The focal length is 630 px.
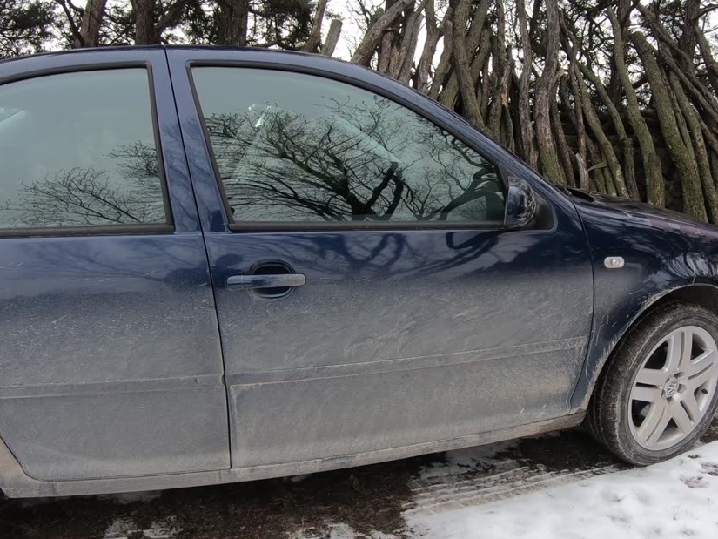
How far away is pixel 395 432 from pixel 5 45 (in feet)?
32.7

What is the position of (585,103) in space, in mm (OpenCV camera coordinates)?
(2381, -1749, 6426)

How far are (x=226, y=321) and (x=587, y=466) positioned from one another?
1597 mm

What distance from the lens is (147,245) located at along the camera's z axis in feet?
6.22

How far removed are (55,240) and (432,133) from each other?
1232mm

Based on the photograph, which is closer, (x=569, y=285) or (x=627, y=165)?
(x=569, y=285)

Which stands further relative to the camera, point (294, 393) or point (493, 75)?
point (493, 75)

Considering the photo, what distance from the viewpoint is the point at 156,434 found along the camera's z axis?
1989 mm

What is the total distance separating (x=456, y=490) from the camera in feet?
7.86

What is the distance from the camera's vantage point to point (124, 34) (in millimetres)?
9355

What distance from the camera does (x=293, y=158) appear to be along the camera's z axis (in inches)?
82.5

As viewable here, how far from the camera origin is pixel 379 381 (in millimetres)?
2074

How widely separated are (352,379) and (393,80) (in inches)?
43.9

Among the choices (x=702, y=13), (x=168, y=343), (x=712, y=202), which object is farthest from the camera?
(x=702, y=13)

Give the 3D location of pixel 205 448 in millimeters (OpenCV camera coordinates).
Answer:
(-469, 553, 2018)

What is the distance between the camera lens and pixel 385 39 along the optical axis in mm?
6307

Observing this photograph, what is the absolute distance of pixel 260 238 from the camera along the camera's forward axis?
1.92 m

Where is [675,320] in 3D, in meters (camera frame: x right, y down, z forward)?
(1.24, 0.20, 2.36)

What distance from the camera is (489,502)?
230 cm

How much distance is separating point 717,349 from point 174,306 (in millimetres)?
2122

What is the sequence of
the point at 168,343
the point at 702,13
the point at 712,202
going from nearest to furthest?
the point at 168,343 → the point at 712,202 → the point at 702,13

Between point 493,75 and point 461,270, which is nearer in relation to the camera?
point 461,270

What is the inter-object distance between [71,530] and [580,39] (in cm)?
843
